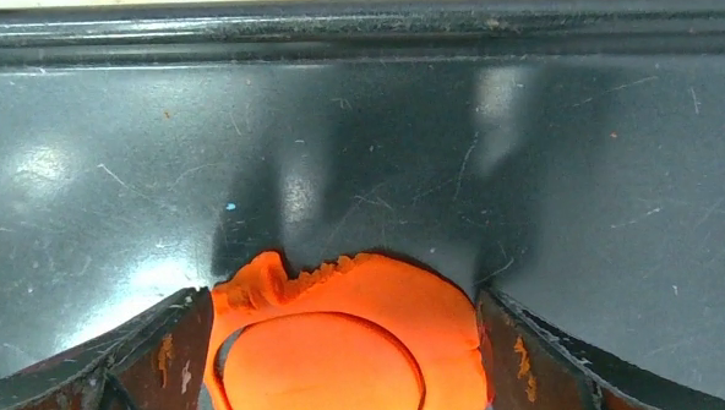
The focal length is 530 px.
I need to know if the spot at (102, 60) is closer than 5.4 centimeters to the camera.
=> no
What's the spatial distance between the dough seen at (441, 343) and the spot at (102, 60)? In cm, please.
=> ~11.8 centimeters
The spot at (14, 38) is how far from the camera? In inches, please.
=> ~5.0 inches
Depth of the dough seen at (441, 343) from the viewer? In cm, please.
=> ~15.5 centimeters
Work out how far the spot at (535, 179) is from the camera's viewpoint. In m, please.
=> ~0.132 meters
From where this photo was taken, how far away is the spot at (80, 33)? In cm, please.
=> ~12.5 centimeters
